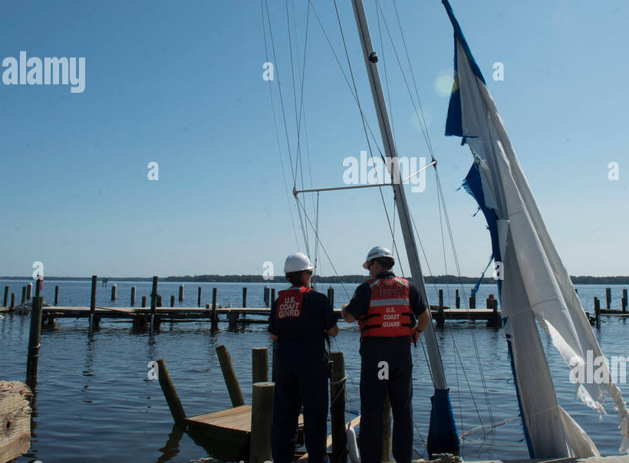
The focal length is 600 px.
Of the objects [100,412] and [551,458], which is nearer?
[551,458]

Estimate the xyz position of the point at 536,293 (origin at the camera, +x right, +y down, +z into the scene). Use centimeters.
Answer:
(219, 61, 569)

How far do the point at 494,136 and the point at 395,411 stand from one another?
9.69 feet

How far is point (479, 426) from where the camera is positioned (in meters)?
12.9

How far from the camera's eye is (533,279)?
571 centimetres

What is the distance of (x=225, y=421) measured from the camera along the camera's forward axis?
375 inches

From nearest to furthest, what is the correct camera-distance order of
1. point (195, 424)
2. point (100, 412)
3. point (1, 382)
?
point (1, 382), point (195, 424), point (100, 412)

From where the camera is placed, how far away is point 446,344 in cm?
3239

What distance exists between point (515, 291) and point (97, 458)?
9031mm

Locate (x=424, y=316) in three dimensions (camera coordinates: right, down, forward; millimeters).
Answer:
(1022, 788, 5458)

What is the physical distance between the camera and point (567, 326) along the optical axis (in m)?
5.52

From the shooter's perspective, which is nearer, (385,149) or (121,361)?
(385,149)

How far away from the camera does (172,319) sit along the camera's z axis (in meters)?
40.9

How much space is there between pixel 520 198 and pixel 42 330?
3799cm

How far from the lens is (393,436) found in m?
5.29

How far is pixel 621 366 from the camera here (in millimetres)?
22377

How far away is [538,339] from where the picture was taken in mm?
5821

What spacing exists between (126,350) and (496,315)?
72.3 ft

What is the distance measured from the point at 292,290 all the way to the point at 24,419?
2275mm

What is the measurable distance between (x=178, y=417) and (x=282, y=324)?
7829 mm

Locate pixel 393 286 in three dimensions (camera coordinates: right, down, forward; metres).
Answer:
(0.70, 0.48, 5.24)

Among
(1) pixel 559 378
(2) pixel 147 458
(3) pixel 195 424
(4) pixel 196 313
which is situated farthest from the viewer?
(4) pixel 196 313

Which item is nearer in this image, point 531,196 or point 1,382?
point 1,382
